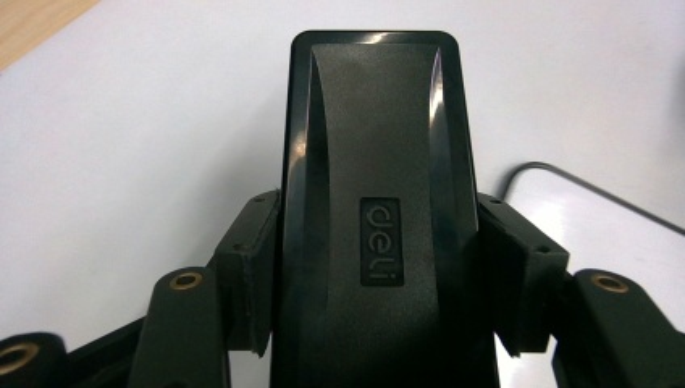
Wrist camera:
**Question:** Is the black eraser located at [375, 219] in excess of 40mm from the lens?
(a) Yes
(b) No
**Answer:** a

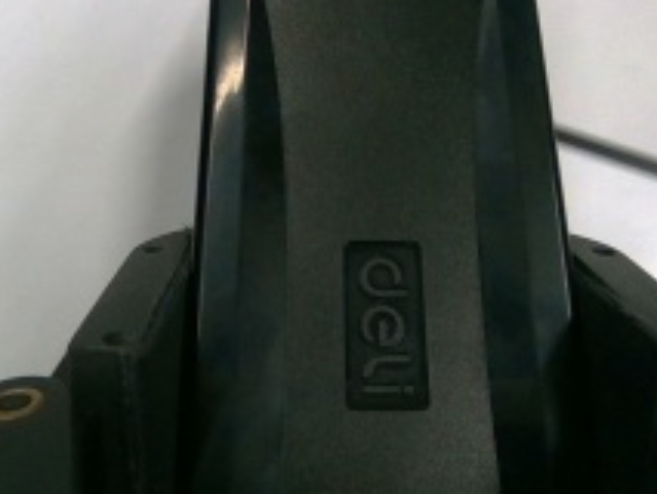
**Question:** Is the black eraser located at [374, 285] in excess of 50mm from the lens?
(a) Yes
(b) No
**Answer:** a

